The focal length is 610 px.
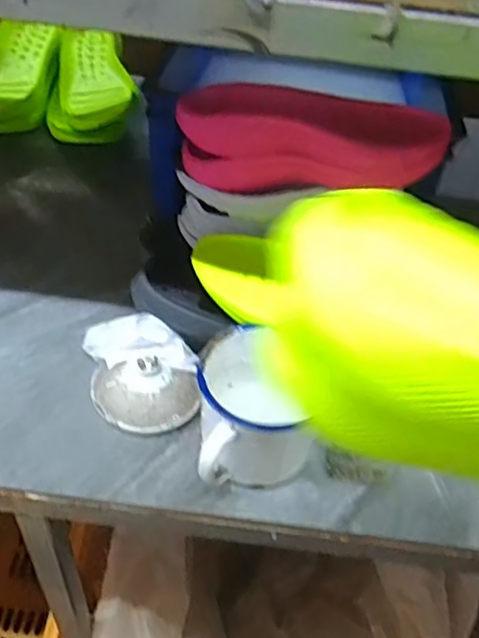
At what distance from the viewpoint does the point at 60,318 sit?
2.122 ft

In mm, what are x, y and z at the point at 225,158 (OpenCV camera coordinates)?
(-13, -152, 582)

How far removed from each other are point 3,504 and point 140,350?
0.575 feet

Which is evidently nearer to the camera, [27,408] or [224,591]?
[27,408]

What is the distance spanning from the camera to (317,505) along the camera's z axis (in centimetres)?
51.7

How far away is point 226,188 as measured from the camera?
0.596m

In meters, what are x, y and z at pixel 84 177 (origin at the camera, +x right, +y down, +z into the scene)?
(-0.210, -0.190, 0.828)

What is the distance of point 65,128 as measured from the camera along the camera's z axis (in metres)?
0.886

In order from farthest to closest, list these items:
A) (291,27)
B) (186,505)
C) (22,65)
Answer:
1. (22,65)
2. (186,505)
3. (291,27)

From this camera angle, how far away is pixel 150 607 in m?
0.887

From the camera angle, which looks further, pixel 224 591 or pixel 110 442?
pixel 224 591

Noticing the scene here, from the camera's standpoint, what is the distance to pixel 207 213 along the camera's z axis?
0.615 m

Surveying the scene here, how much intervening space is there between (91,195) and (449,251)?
0.618 metres

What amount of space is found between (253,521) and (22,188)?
554 mm

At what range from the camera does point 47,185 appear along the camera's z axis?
818 mm

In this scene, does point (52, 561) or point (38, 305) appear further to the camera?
point (38, 305)

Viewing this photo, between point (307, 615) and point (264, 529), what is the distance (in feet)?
2.104

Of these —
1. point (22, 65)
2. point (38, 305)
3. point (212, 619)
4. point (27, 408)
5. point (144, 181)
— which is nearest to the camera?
point (27, 408)

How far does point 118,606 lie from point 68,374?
1.278 feet

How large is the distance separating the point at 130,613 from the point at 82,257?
0.492m

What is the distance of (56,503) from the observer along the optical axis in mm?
515

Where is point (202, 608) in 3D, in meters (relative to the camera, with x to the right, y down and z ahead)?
(-0.068, 0.530, 1.122)

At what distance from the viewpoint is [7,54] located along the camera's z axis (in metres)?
0.946
